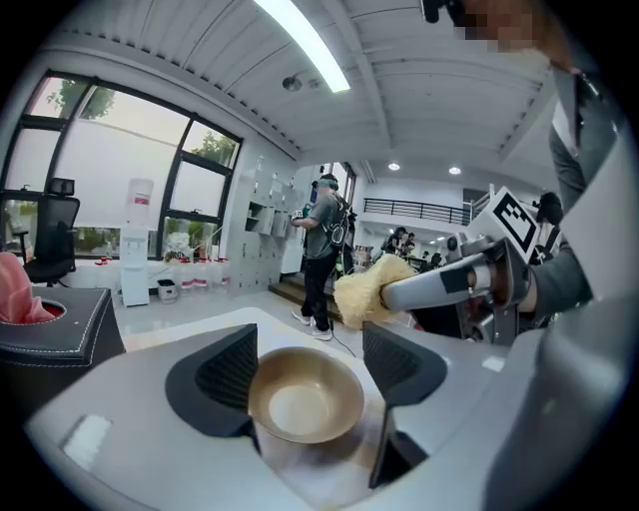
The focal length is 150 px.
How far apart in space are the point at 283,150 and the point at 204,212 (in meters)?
1.93

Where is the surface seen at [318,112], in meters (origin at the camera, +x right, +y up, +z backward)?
(0.042, 2.116, -1.780)

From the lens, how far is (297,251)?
299.5cm

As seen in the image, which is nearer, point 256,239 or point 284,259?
point 256,239

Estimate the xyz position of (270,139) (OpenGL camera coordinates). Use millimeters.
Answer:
(-829, 2085, -2325)

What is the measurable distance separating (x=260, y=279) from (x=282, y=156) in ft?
8.09

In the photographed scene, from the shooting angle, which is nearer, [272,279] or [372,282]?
[372,282]

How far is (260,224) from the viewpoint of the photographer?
214.5 cm

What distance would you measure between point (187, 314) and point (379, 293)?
1.92 metres

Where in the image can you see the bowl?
[305,401]

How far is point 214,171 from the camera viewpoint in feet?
6.47

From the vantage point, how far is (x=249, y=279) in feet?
7.08

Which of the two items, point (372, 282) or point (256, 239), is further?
point (256, 239)

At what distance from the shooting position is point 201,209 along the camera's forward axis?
1.97m

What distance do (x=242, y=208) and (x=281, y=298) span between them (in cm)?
150.0

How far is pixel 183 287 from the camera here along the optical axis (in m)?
1.50

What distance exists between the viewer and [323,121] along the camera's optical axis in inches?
77.51

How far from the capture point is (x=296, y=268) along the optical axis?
10.116 feet
